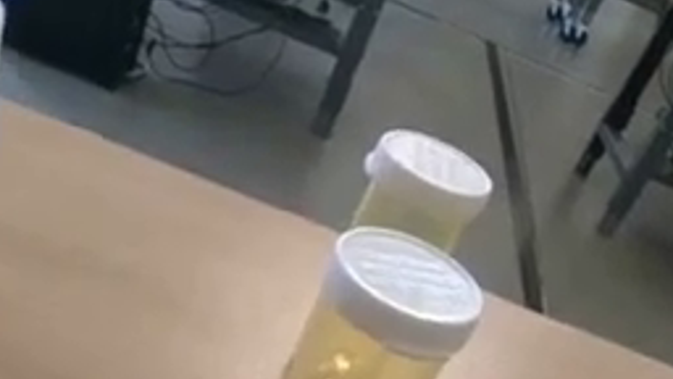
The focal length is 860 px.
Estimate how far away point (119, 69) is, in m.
2.643
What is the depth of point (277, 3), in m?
3.163
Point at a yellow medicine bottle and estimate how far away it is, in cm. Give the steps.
Location: (432, 185)
Edges: (368, 173), (484, 205)
Span in the image = √((484 - 368)² + (205 - 173)²) = 120 px
Real span ≈ 2.5 cm
Depth = focal length × real span / span in the image = 860 × 2.5 / 120 = 17.9 cm
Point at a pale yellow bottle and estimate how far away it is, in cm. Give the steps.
Location: (393, 322)
Edges: (311, 318), (441, 370)
Span in the image = √((441 - 311)² + (370 - 318)²) = 140 px
Real span ≈ 2.3 cm
Depth = focal length × real span / span in the image = 860 × 2.3 / 140 = 14.1 cm
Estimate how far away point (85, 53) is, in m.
2.613
